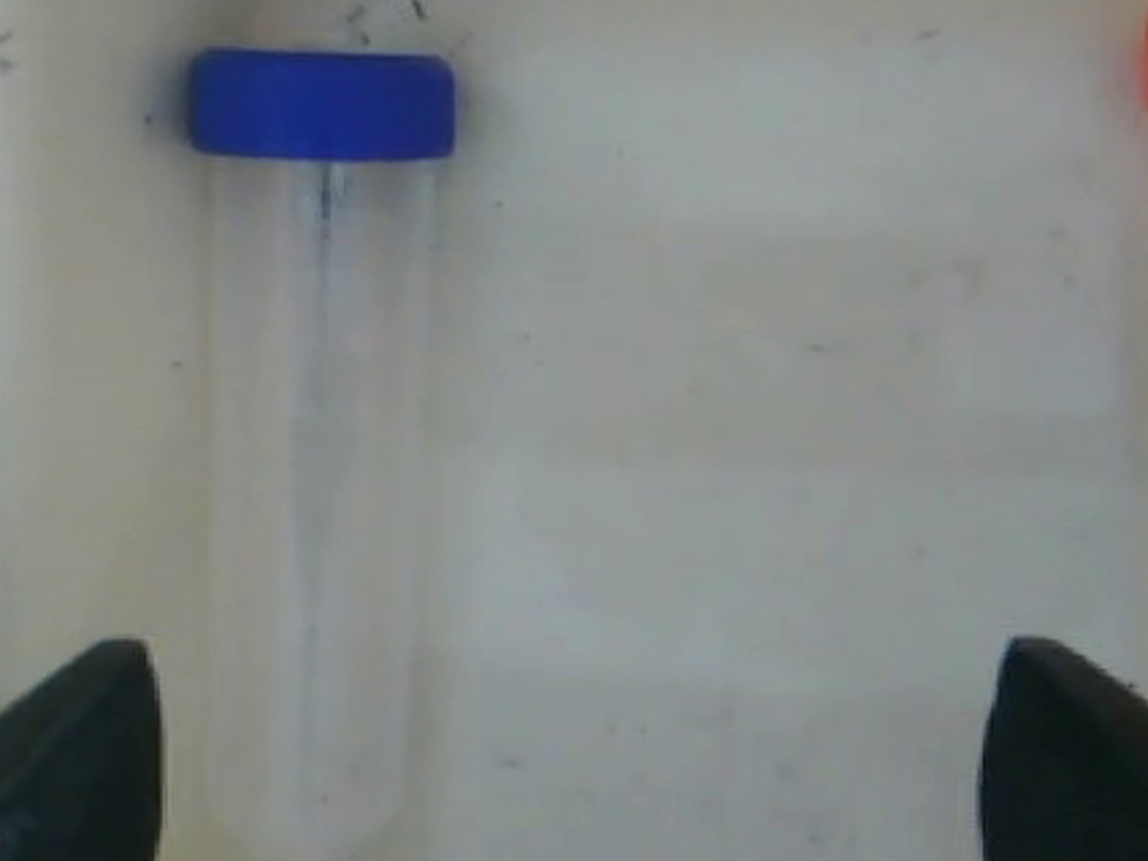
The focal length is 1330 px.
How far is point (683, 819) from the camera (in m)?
0.199
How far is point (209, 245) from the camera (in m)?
0.188
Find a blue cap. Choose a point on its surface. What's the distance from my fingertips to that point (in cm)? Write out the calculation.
Where the fingertips would meet: pixel (576, 735), depth ≈ 12.0 cm
Blue cap: pixel (326, 106), depth ≈ 17.1 cm
Ahead = object depth − fingertip depth = 17.1 − 12.0 = 5.1 cm
Right of the fingertips ≈ -3.2 cm
Down from the fingertips ≈ -6.7 cm
Total distance = √(ahead² + right² + down²) = √(5.1² + (-3.2)² + (-6.7)²) = 9.0 cm
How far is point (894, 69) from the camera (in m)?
0.184
